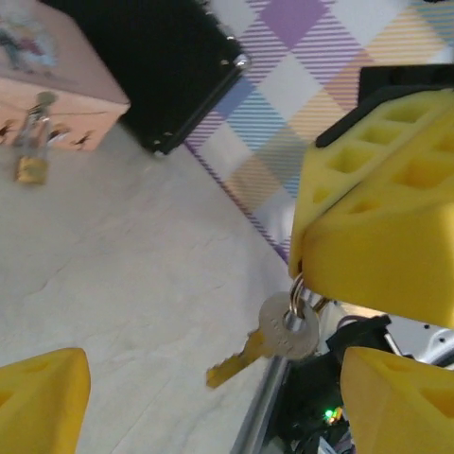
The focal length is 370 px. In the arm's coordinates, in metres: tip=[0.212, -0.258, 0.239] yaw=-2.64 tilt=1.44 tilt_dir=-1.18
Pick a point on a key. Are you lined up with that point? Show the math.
Key: at (279, 335)
Spot straight below the gripper: (215, 368)
Error right in the picture: about 0.005 m
Error up in the picture: about 0.002 m
Picture right, in the arm's axes = (cos(yaw), sin(yaw)) = (cos(-2.64), sin(-2.64)) = (-0.877, -0.481)
Picture up, in the arm's axes = (-sin(yaw), cos(yaw)) = (0.481, -0.877)
Move = error right * picture right + error up * picture up = 0.005 * (-0.877, -0.481) + 0.002 * (0.481, -0.877) = (-0.003, -0.004) m
New position = tip + move = (0.212, -0.258) + (-0.003, -0.004) = (0.209, -0.262) m
Distance to move = sqrt((-0.003)^2 + (-0.004)^2) = 0.005 m
Lined up (within 0.02 m)? 0.005 < 0.02, so yes
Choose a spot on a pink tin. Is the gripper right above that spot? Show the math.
Pink tin: at (5, 71)
Spot straight below the gripper: (215, 368)
Error right in the picture: about -0.146 m
Error up in the picture: about 0.307 m
Picture right, in the arm's axes = (cos(yaw), sin(yaw)) = (cos(-2.64), sin(-2.64)) = (-0.877, -0.481)
Picture up, in the arm's axes = (-sin(yaw), cos(yaw)) = (0.481, -0.877)
Move = error right * picture right + error up * picture up = -0.146 * (-0.877, -0.481) + 0.307 * (0.481, -0.877) = (0.276, -0.199) m
New position = tip + move = (0.212, -0.258) + (0.276, -0.199) = (0.488, -0.457) m
Distance to move = sqrt(0.276^2 + (-0.199)^2) = 0.340 m
Lined up (within 0.02 m)? 0.340 >= 0.02, so no
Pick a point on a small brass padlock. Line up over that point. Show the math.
Small brass padlock: at (31, 169)
Spot straight below the gripper: (215, 368)
Error right in the picture: about -0.083 m
Error up in the picture: about 0.292 m
Picture right, in the arm's axes = (cos(yaw), sin(yaw)) = (cos(-2.64), sin(-2.64)) = (-0.877, -0.481)
Picture up, in the arm's axes = (-sin(yaw), cos(yaw)) = (0.481, -0.877)
Move = error right * picture right + error up * picture up = -0.083 * (-0.877, -0.481) + 0.292 * (0.481, -0.877) = (0.213, -0.216) m
New position = tip + move = (0.212, -0.258) + (0.213, -0.216) = (0.425, -0.474) m
Distance to move = sqrt(0.213^2 + (-0.216)^2) = 0.303 m
Lined up already (within 0.02 m)? 0.303 >= 0.02, so no
